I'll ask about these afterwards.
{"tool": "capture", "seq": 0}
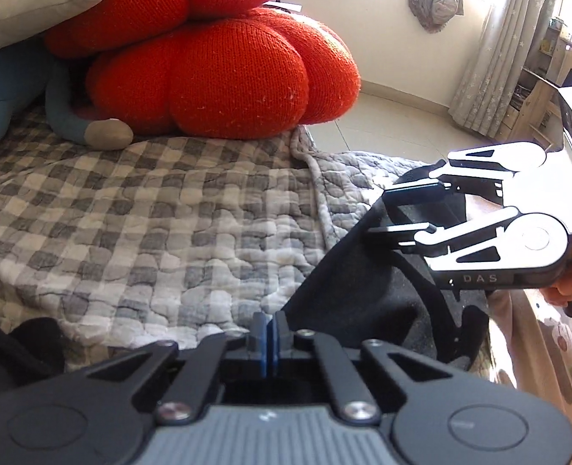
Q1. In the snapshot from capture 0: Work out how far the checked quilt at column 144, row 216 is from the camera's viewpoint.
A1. 21.5 centimeters

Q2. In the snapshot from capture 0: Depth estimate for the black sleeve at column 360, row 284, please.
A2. 18.7 centimeters

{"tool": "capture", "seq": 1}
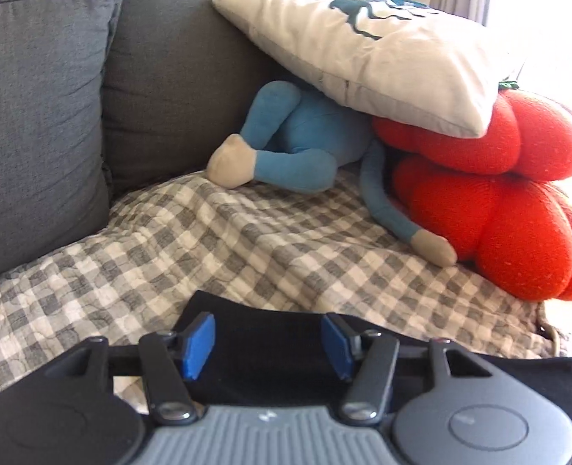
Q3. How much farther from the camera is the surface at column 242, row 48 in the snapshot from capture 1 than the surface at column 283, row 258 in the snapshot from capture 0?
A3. 16.1 centimeters

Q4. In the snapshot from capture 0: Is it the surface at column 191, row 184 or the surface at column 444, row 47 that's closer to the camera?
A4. The surface at column 191, row 184

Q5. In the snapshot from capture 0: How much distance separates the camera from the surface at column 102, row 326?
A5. 13.8 centimeters

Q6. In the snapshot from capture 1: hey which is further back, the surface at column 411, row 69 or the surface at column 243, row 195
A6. The surface at column 243, row 195

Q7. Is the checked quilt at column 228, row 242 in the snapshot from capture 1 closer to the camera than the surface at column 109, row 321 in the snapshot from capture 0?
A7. No

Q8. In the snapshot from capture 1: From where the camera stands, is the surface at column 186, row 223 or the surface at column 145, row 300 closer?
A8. The surface at column 145, row 300

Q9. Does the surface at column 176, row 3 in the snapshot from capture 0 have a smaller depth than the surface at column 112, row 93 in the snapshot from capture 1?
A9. Yes

